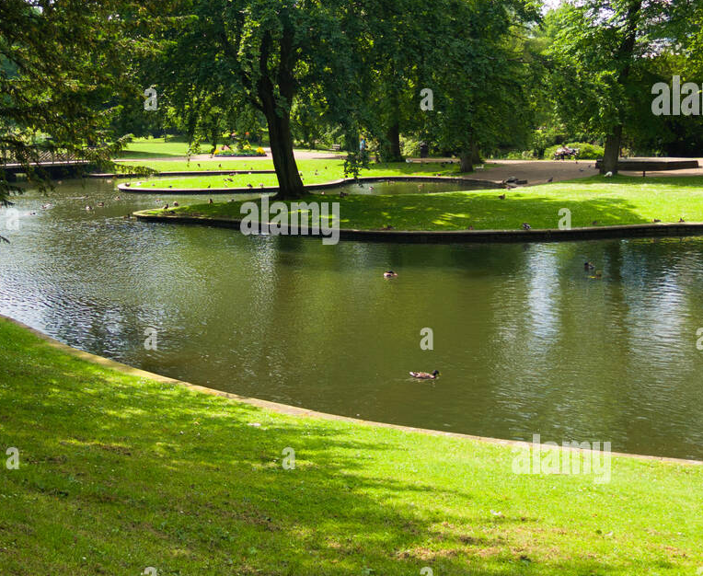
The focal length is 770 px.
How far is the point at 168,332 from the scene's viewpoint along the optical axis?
18.6 metres

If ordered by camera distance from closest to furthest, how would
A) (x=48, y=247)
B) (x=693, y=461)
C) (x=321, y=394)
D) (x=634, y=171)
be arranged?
1. (x=693, y=461)
2. (x=321, y=394)
3. (x=48, y=247)
4. (x=634, y=171)

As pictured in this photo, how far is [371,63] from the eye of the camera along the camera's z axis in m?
36.7

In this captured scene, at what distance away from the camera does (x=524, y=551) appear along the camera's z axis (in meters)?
8.14

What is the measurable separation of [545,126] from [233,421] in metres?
67.8

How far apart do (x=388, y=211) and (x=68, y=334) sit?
2028cm

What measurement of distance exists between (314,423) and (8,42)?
793 centimetres

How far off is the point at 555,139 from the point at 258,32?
168 feet

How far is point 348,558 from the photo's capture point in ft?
24.7

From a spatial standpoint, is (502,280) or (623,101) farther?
(623,101)

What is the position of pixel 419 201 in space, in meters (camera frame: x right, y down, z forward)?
(3.32, -4.31, 38.75)

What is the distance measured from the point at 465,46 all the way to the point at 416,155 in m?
36.2

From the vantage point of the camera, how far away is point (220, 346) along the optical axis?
17.5 metres

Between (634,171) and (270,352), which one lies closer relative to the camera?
(270,352)

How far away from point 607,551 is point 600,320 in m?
12.2

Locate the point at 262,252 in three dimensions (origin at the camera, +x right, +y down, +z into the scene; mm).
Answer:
(-3387, -1348, 28980)

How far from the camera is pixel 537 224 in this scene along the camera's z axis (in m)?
33.0

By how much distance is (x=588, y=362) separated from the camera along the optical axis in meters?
16.5

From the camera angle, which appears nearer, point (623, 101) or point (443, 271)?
point (443, 271)

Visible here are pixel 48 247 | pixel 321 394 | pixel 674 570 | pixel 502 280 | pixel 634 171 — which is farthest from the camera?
pixel 634 171

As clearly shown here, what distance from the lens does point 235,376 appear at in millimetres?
15479

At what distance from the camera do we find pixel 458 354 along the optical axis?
17.0 m

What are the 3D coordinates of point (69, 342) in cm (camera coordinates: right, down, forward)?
(-661, 128, 1764)
